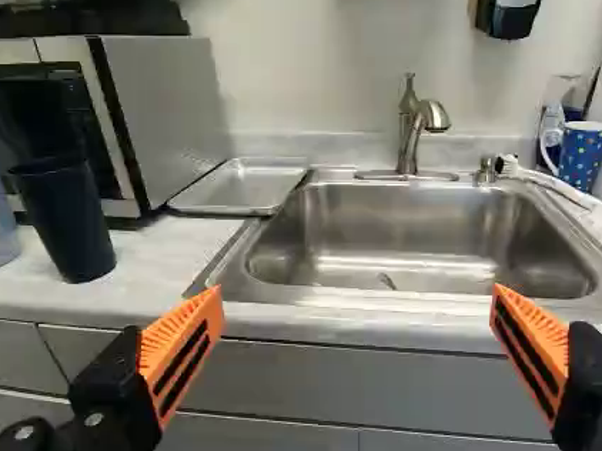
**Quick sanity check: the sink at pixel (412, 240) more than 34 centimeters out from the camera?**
Yes.

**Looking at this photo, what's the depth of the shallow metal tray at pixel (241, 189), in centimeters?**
84.1 centimeters.

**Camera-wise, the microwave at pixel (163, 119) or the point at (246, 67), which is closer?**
The microwave at pixel (163, 119).

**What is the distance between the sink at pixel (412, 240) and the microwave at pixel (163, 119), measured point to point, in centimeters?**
60.2 centimeters.

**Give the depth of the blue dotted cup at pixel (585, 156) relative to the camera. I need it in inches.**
24.1 inches.

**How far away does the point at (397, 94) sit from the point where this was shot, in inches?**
33.0 inches.

